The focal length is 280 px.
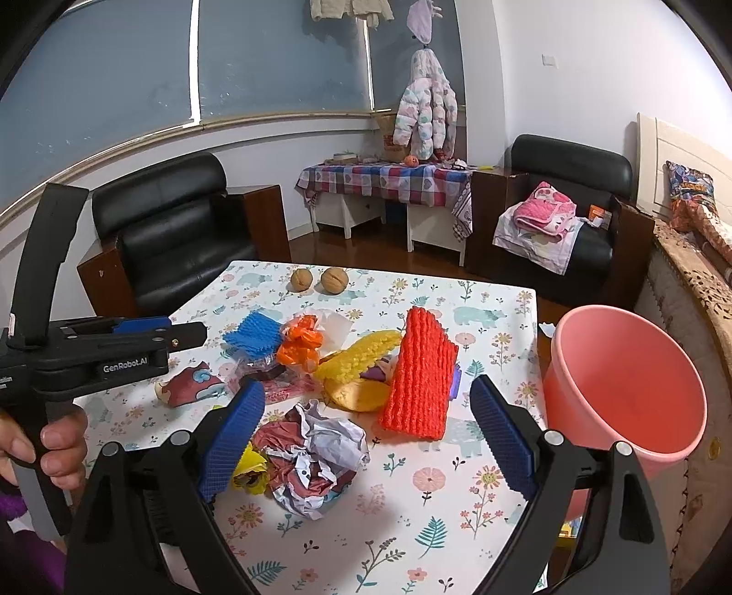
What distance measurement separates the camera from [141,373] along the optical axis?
4.14 inches

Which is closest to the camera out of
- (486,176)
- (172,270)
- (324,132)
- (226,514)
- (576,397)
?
(226,514)

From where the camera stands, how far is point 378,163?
1.785m

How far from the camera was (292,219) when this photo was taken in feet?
6.768

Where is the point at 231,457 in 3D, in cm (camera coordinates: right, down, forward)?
(-4.5, 5.2, 7.5)

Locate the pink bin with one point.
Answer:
[627, 384]

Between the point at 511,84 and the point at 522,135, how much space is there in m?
0.398

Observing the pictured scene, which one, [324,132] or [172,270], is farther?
[324,132]

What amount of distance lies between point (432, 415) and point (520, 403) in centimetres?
9.4

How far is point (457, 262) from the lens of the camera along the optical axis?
1.574 metres

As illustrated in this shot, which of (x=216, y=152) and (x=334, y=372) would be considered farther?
(x=216, y=152)

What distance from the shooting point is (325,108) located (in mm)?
1846

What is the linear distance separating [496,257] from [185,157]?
1.788 m

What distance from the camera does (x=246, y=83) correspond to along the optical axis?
4.281 ft

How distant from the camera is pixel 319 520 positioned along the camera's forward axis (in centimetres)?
14.8

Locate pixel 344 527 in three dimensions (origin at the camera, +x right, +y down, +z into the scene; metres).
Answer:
(-0.016, 0.151, 0.144)

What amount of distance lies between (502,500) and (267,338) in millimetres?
260

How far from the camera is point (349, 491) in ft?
0.551
